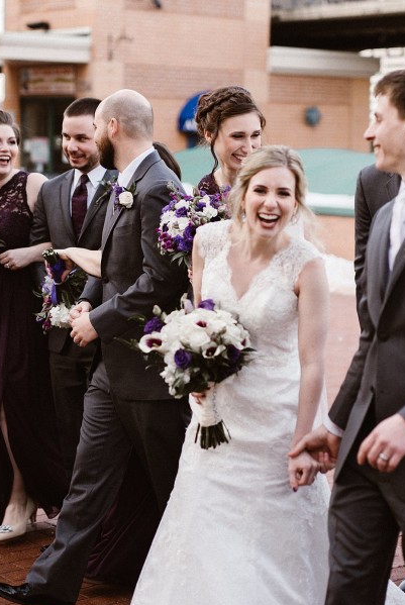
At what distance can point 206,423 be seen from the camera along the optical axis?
13.0ft

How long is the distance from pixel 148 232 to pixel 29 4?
89.4 ft

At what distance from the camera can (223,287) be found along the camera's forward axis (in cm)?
405

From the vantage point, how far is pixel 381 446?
3138mm

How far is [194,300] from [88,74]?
2558 cm

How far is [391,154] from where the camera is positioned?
10.9ft

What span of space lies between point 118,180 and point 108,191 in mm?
362

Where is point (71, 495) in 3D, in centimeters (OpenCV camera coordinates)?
(-54, 79, 501)

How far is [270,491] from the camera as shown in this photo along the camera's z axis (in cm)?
394

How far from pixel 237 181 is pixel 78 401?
2159 mm

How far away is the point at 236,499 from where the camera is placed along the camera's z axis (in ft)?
12.9

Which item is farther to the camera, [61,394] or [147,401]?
[61,394]

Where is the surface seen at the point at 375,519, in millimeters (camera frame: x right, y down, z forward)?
(484, 609, 3379)

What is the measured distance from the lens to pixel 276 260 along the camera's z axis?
13.1 ft

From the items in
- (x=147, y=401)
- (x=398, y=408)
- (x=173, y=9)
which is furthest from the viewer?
(x=173, y=9)

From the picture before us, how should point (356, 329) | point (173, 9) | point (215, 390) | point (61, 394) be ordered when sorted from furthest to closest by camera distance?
point (173, 9)
point (356, 329)
point (61, 394)
point (215, 390)

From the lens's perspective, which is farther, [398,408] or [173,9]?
[173,9]

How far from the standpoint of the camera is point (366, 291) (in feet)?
11.6

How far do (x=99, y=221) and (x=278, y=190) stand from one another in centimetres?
177

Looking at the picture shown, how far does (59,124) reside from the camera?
30315 millimetres

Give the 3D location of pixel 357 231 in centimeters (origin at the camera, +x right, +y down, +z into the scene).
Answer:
(67, -30, 518)

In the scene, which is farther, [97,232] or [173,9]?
[173,9]

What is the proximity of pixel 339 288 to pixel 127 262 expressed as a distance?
471 inches
